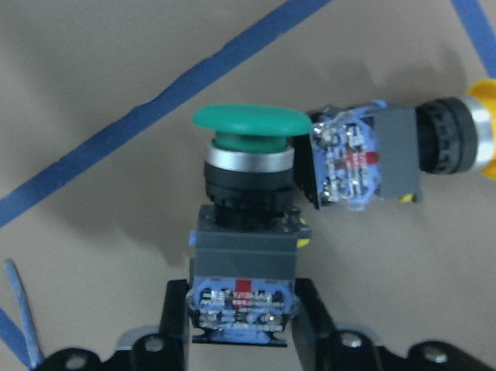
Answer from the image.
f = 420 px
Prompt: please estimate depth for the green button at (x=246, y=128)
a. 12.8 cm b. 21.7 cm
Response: a

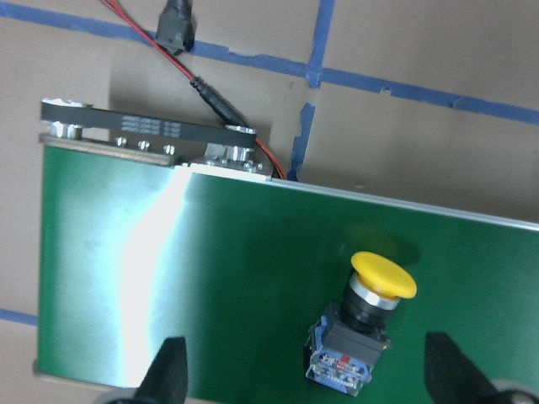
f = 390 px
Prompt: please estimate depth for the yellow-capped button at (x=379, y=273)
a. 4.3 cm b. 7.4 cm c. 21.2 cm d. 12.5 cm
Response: c

